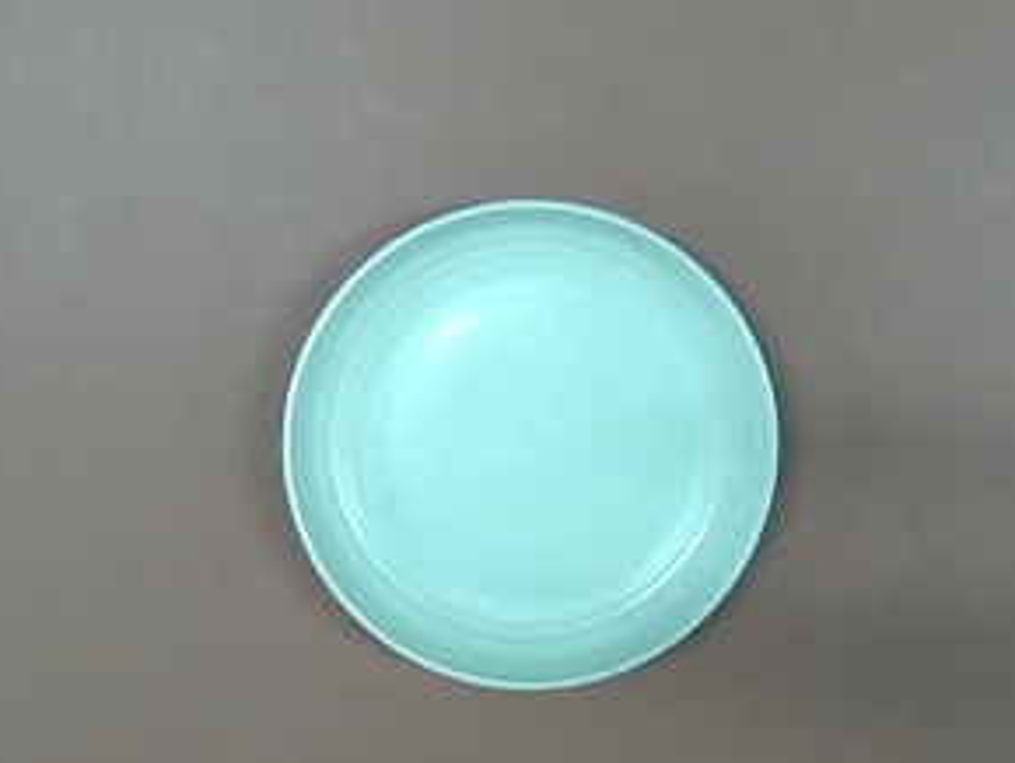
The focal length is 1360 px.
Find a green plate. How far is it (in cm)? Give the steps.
Location: (530, 404)
Edge pixels: (285, 444), (775, 444)
Size in the image = 775 - 285 = 490 px
Physical size ≈ 19.9 cm
Depth = focal length * physical size / size in the image = 1360 * 19.9 / 490 = 55.2 cm
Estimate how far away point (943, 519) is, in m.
0.576
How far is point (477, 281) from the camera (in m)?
0.558
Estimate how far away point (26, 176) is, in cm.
56.0
